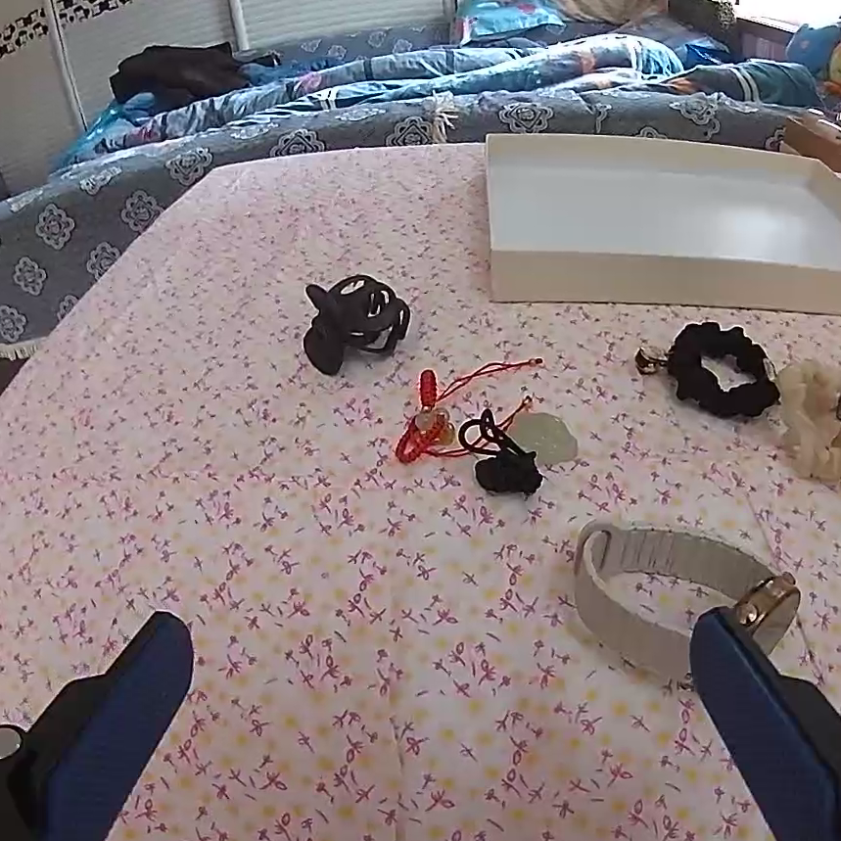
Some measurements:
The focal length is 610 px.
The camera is 18.9 centimetres above the work surface.
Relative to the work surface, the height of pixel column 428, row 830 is 0.0 centimetres.
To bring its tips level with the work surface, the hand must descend 7.2 centimetres.
